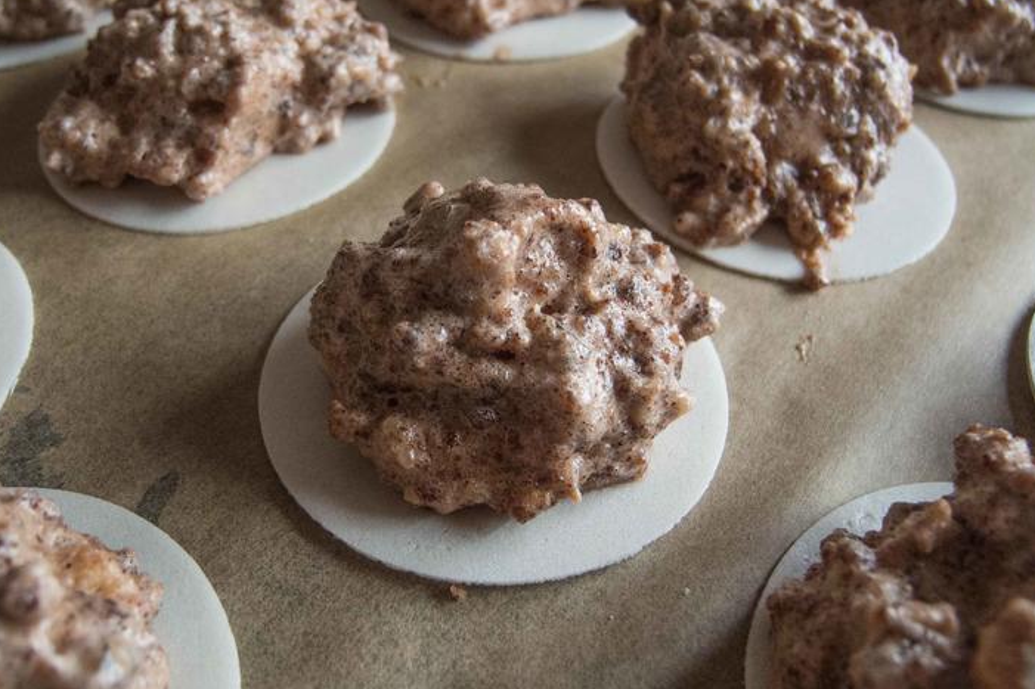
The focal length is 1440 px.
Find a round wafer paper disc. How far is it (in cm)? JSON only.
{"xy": [480, 528], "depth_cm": 15.1}
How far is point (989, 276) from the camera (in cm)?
18.7
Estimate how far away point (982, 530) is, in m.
0.133
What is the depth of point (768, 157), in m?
0.182
